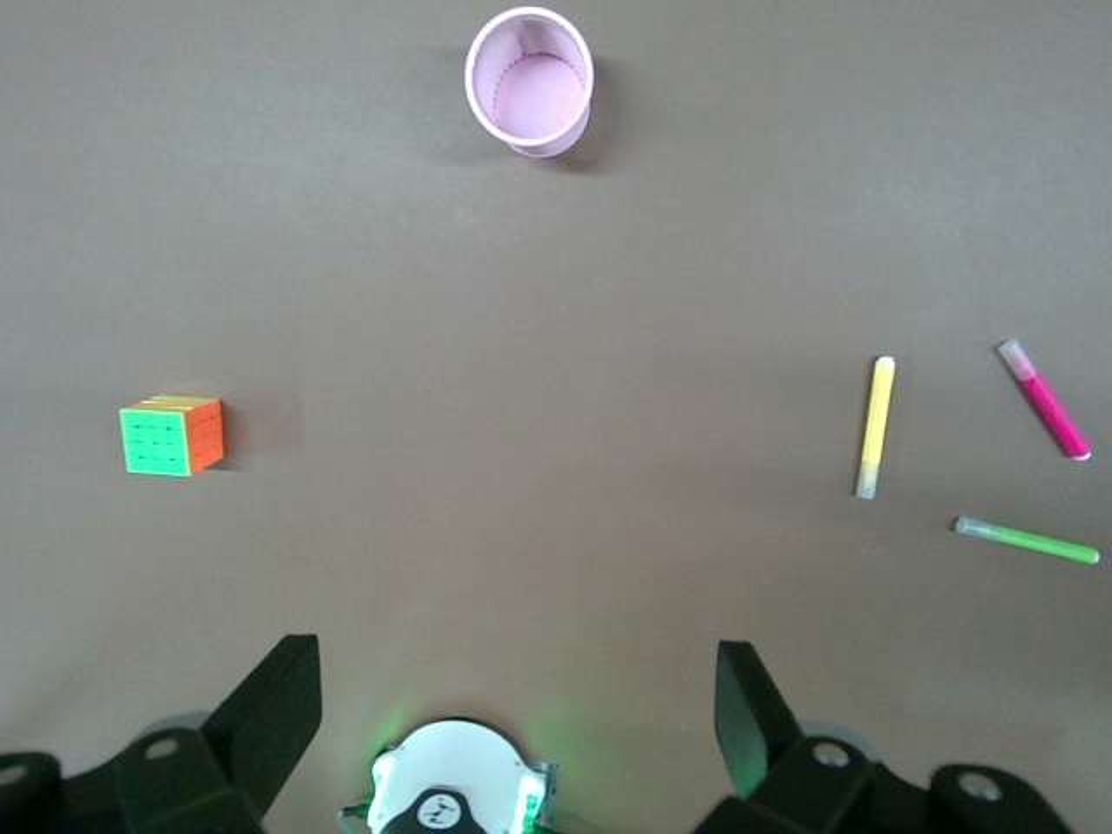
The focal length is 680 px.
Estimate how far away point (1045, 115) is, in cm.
53.8
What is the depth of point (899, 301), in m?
0.583
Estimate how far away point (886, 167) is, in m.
0.555
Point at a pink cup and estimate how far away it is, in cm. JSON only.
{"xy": [530, 68], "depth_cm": 55.0}
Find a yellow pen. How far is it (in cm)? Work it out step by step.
Position in the image: (886, 365)
Edge pixels: (865, 498), (886, 357)
Size in pixels = √((886 - 865)² + (498 - 357)²) = 143 px
True size ≈ 13.1 cm
Depth = focal length · true size / size in pixels = 680 · 13.1 / 143 = 62.3 cm
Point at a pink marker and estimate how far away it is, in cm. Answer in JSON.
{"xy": [1039, 395], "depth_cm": 58.9}
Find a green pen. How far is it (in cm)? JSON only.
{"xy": [966, 525], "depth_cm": 62.6}
